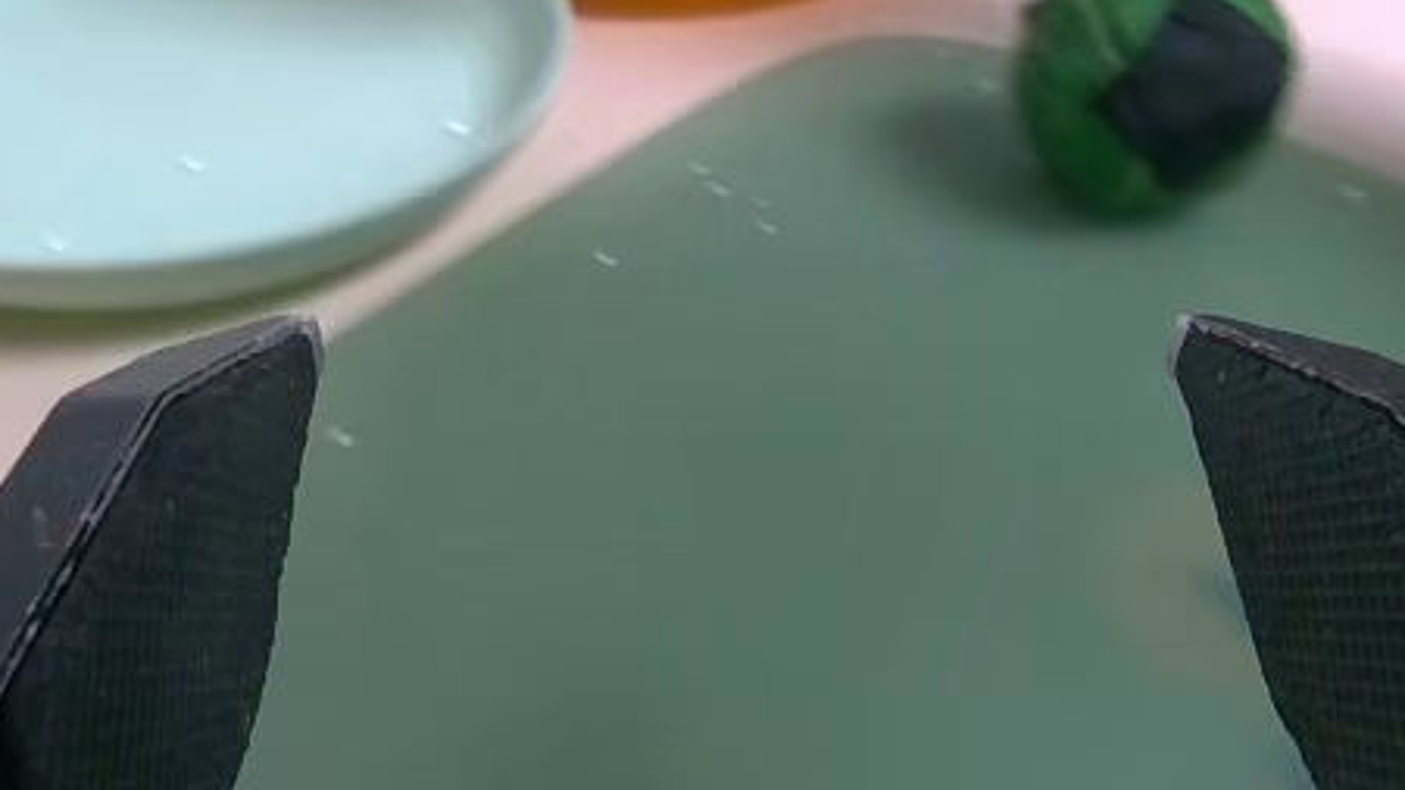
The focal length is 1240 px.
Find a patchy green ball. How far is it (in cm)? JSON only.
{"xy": [1153, 67], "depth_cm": 25.1}
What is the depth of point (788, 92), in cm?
31.9
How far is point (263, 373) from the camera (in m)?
0.09
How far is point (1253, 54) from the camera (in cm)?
25.1
